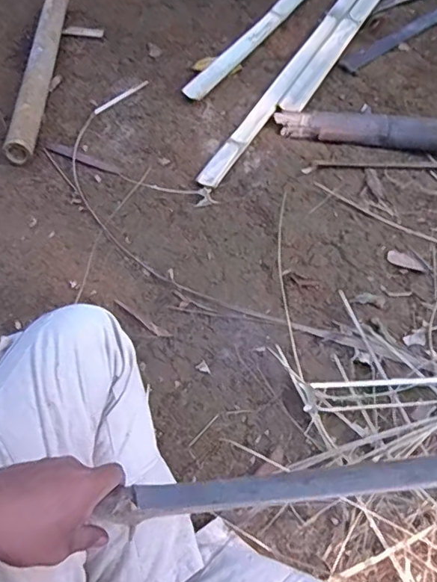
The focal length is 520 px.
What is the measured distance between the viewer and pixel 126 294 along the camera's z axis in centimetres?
90.5

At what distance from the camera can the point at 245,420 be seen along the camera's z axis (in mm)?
796

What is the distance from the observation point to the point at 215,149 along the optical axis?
1.109 metres

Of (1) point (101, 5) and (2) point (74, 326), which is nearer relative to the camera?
(2) point (74, 326)

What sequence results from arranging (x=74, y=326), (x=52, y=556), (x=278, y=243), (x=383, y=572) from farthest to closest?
(x=278, y=243) → (x=383, y=572) → (x=74, y=326) → (x=52, y=556)

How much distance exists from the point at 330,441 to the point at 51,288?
0.529 metres

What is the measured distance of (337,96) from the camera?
1206 millimetres

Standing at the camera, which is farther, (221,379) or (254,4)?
(254,4)

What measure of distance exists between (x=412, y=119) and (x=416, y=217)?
22.7 cm

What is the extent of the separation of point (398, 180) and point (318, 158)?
0.550 ft

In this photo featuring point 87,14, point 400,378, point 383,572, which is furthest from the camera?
point 87,14

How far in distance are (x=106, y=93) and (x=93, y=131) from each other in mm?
130

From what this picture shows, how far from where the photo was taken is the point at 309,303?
0.907 m

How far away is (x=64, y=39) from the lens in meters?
1.300

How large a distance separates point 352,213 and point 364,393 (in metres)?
0.376

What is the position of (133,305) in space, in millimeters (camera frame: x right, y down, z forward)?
(-146, 24, 896)

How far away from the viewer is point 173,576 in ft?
1.924

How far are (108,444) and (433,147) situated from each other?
900mm

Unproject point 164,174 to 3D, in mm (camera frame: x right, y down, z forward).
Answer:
(-110, -241, 1073)

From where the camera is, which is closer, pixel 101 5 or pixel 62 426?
pixel 62 426

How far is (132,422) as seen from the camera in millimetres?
589

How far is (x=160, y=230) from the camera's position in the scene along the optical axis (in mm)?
989

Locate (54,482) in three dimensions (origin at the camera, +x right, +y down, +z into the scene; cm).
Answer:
(-12.3, 14.3, 39.2)
